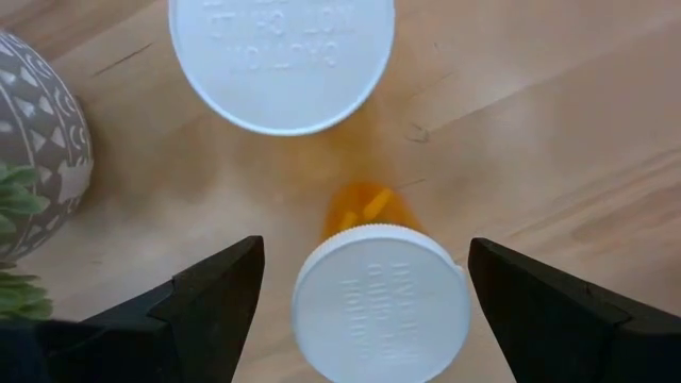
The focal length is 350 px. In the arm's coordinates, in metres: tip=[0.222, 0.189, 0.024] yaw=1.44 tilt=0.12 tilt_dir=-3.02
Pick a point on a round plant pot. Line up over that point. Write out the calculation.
Round plant pot: at (39, 144)
Where the gripper would land: (374, 254)
Gap right in the image ~ -0.101 m
Gap up in the image ~ 0.036 m
Image right, in the arm's axes = (cos(yaw), sin(yaw)) = (cos(1.44), sin(1.44)) = (0.130, 0.991)
Image up, in the arm's axes = (-sin(yaw), cos(yaw)) = (-0.991, 0.130)
Move = gap right * image right + gap up * image up = -0.101 * (0.130, 0.991) + 0.036 * (-0.991, 0.130) = (-0.049, -0.095) m
Target = tip + move = (0.222, 0.189) + (-0.049, -0.095) = (0.173, 0.094) m
Distance to move = sqrt((-0.049)**2 + (-0.095)**2) = 0.107 m
Lined up to begin with (within 0.02 m)? 0.107 >= 0.02, so no
